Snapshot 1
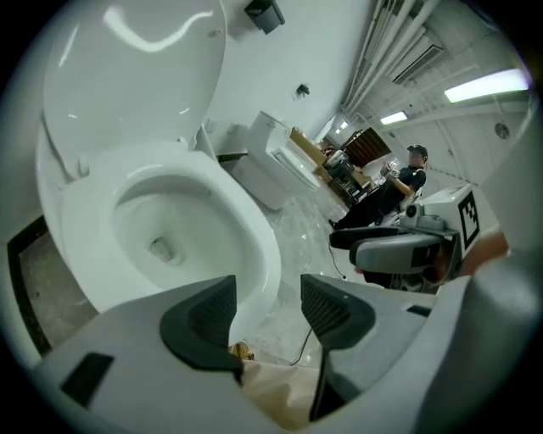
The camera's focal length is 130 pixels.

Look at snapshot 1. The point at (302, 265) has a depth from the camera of 38.0 inches.
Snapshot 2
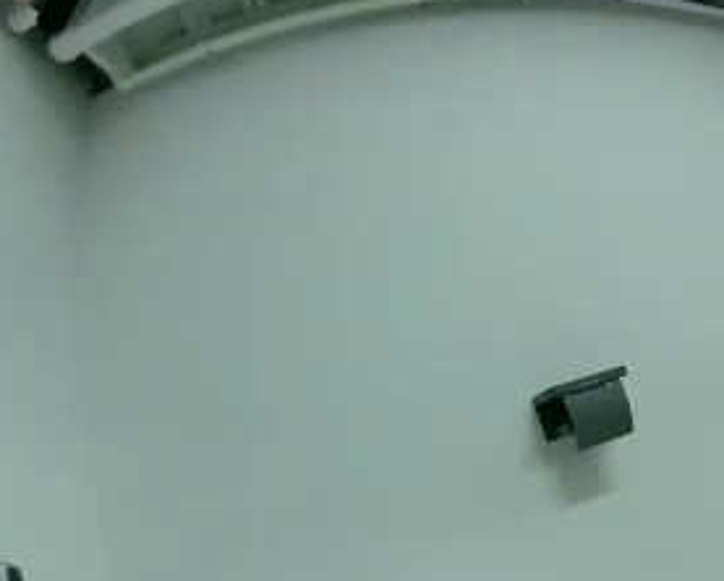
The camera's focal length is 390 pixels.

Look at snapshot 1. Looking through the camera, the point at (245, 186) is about 43.9 inches away.
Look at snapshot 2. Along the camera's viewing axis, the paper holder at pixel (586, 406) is 25.0 inches out.
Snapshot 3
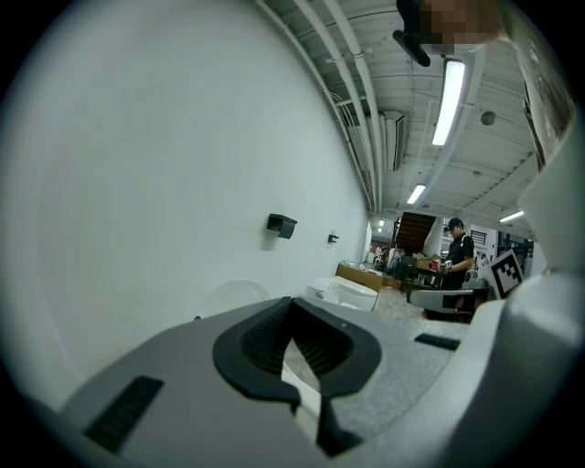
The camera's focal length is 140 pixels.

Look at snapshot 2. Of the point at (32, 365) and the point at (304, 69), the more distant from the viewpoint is the point at (304, 69).
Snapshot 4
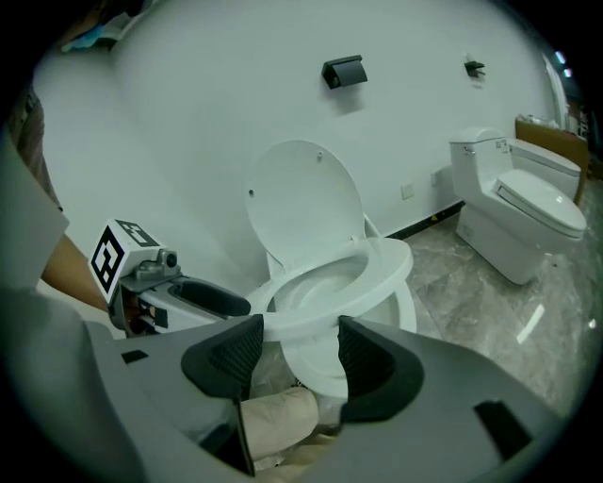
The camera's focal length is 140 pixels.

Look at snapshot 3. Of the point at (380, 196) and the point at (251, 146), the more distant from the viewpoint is the point at (380, 196).
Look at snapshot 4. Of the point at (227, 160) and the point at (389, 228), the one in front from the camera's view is the point at (227, 160).
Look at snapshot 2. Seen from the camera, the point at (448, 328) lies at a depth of 33.1 inches.
